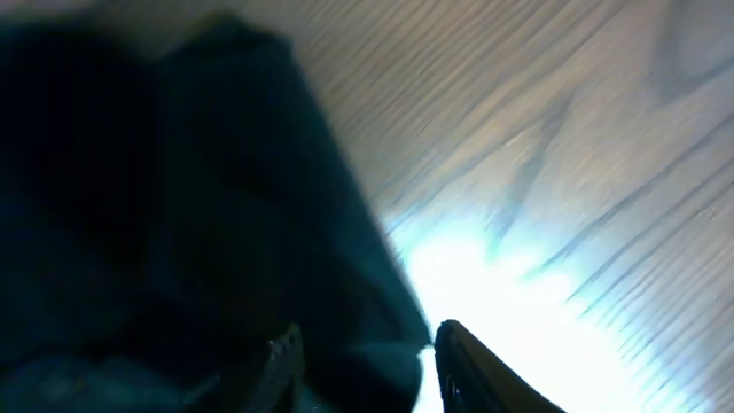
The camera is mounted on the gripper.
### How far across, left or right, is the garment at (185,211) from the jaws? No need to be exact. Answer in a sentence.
To line the gripper up with the garment at (185,211), it needs to move 4 in left.

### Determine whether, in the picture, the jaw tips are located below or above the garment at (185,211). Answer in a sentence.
In the picture, the jaw tips are below the garment at (185,211).

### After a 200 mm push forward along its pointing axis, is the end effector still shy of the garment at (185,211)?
no

